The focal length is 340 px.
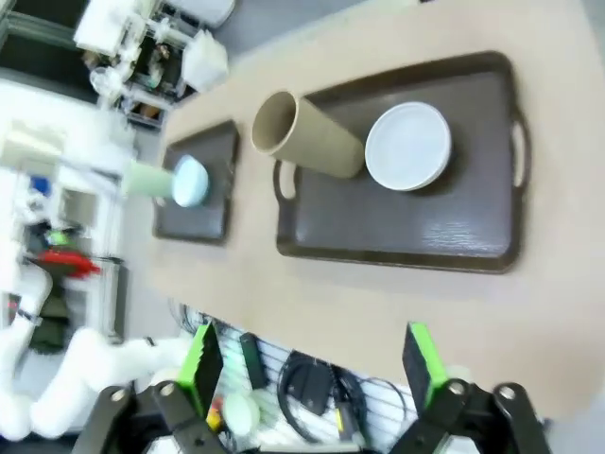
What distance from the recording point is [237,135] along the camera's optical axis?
0.733 meters

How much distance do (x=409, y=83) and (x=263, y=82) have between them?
1.225 ft

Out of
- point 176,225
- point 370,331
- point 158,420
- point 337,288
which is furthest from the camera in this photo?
point 176,225

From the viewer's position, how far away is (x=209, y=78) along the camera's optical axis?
2.468 metres

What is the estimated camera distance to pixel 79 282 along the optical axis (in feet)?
11.336

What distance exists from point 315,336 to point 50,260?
149.16 inches

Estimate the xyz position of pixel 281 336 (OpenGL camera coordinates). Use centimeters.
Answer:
(-4.0, -18.1, -59.1)

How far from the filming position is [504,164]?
36.5cm

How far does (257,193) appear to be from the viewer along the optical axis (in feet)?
2.241

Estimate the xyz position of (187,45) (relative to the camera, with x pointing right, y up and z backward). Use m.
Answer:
(-1.011, 1.631, -2.564)

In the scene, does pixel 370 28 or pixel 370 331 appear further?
pixel 370 28

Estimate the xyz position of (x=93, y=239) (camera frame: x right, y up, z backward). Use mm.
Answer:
(-2453, -69, -3488)

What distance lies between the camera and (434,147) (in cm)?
42.7

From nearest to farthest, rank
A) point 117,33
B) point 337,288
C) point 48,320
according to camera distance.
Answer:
point 337,288 → point 117,33 → point 48,320

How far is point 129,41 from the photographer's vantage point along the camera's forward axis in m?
2.270

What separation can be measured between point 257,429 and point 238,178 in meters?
0.644

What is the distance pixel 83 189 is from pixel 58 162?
1.476ft

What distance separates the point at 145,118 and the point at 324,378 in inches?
131.68

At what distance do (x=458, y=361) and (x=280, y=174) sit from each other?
0.446 meters

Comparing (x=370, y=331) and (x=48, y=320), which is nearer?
(x=370, y=331)

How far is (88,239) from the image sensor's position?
3441mm

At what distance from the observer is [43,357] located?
2877mm

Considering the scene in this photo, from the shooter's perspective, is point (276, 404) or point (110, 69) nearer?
point (276, 404)
